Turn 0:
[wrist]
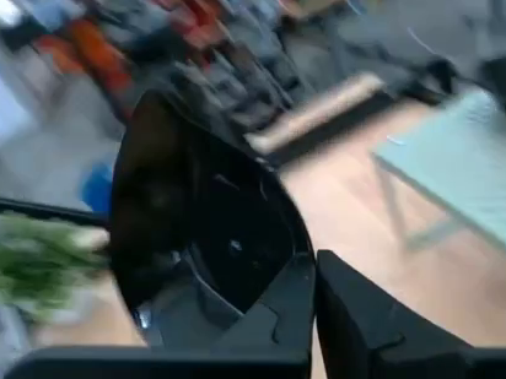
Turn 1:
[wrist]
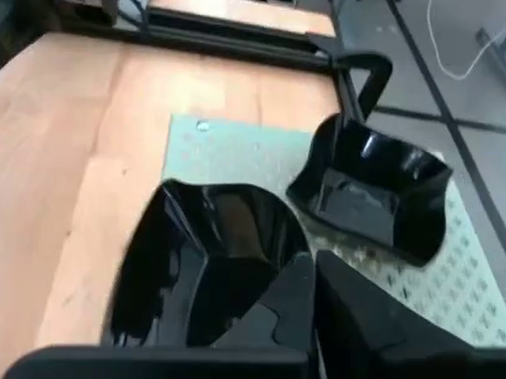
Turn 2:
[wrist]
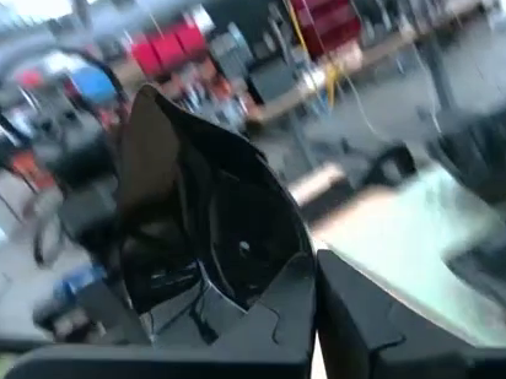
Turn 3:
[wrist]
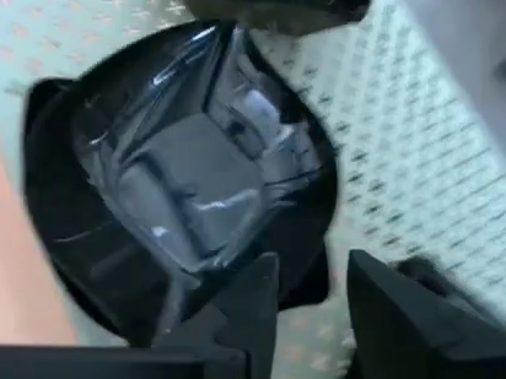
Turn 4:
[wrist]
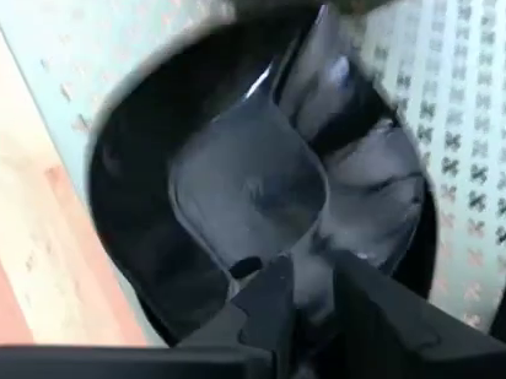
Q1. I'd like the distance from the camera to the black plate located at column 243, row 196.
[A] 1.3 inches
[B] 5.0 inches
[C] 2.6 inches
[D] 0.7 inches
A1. [B] 5.0 inches

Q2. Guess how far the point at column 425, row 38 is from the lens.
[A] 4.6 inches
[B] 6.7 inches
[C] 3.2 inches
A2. [B] 6.7 inches

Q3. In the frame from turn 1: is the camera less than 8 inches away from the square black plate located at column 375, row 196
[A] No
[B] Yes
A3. [A] No

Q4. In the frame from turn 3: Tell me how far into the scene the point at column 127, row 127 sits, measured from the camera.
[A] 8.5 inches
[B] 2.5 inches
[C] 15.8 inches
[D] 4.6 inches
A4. [D] 4.6 inches

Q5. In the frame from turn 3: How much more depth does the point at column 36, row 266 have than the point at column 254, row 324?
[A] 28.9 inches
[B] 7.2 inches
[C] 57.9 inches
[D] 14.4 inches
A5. [B] 7.2 inches

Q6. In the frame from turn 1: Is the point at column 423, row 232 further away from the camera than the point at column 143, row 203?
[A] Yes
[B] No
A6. [B] No

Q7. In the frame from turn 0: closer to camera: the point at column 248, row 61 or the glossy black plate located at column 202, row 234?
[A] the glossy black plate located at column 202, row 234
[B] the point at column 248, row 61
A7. [A] the glossy black plate located at column 202, row 234

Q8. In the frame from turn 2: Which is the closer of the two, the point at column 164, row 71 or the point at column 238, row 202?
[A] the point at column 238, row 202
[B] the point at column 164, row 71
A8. [A] the point at column 238, row 202

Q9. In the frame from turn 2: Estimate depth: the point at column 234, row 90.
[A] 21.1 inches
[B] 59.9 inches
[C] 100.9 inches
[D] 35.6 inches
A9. [C] 100.9 inches

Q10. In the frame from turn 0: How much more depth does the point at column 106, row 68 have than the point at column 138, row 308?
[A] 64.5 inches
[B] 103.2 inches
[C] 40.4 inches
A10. [B] 103.2 inches

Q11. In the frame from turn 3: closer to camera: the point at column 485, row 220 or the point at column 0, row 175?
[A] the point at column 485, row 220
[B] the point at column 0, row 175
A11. [A] the point at column 485, row 220

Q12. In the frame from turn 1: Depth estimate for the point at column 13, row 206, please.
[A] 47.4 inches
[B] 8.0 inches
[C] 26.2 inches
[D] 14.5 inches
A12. [D] 14.5 inches

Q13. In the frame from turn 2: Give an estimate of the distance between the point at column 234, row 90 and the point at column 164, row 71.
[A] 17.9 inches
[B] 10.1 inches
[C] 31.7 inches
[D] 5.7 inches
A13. [A] 17.9 inches

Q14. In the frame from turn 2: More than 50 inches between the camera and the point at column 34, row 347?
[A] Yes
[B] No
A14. [B] No

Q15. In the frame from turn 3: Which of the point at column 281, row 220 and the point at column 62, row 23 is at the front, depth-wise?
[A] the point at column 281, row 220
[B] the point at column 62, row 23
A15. [A] the point at column 281, row 220

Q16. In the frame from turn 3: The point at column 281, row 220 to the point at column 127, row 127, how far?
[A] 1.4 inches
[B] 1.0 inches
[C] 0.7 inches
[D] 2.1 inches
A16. [D] 2.1 inches

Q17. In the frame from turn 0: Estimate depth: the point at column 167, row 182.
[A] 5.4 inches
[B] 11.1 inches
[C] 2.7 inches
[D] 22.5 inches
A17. [A] 5.4 inches

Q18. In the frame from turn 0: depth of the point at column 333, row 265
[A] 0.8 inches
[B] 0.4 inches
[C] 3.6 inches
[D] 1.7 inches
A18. [C] 3.6 inches

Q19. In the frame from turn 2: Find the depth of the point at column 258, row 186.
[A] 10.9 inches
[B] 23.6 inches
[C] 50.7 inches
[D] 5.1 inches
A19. [D] 5.1 inches

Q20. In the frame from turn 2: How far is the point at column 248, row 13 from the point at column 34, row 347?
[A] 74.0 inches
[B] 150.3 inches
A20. [B] 150.3 inches

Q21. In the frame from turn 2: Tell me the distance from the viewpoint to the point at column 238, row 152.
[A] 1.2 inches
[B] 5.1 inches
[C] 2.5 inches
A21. [B] 5.1 inches

